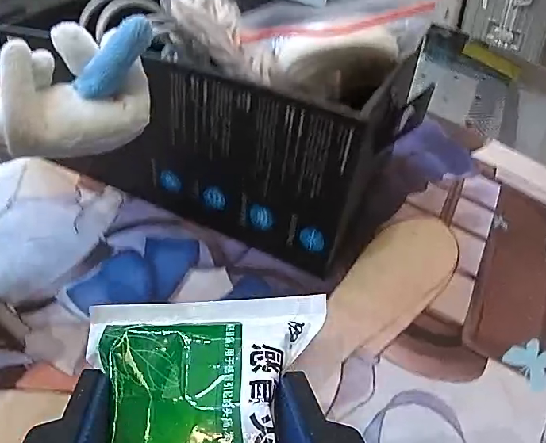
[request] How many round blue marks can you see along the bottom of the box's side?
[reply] Four
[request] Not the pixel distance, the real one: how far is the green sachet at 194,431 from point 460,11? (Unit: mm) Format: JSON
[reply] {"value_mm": 1901}
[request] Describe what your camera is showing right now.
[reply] A green and white packet with Chinese text is between two dark gripper fingers, in front of a black open box holding assorted items and a white and blue plush object, all on a surface printed with colourful illustrations.
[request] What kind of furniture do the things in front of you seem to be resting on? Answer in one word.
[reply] Table
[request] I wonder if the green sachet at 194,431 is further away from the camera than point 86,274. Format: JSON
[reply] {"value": false}
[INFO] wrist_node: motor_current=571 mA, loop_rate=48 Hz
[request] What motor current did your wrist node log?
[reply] 571 mA
